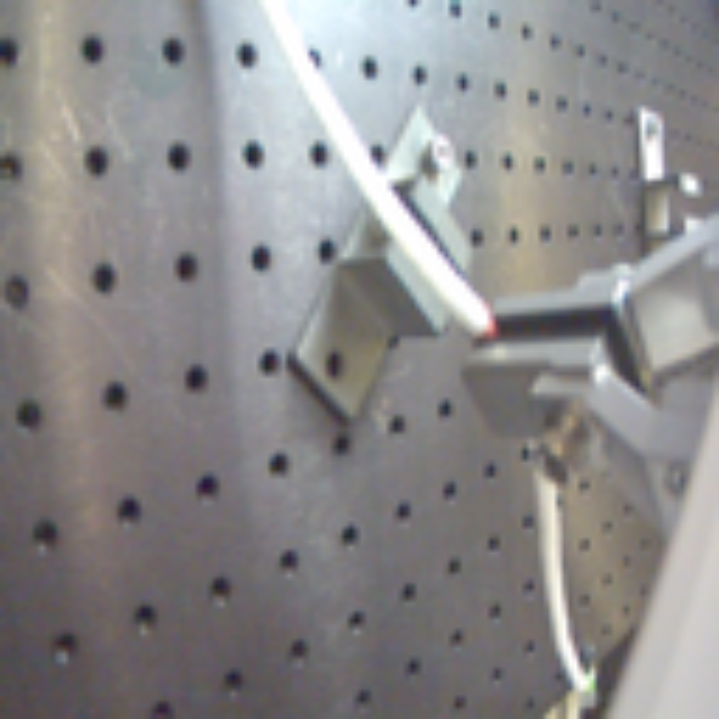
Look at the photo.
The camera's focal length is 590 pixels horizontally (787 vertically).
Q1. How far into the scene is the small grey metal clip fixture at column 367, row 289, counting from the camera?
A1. I'd estimate 0.193 m.

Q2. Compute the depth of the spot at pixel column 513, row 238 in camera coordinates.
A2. It's about 0.260 m away.

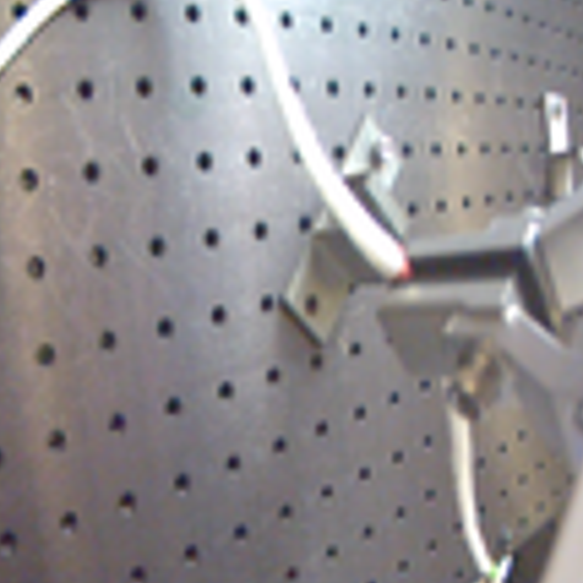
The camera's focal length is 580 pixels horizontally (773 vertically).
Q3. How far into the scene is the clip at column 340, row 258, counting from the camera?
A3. I'd estimate 0.267 m.

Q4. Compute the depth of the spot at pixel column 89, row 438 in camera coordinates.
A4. It's about 0.208 m away.

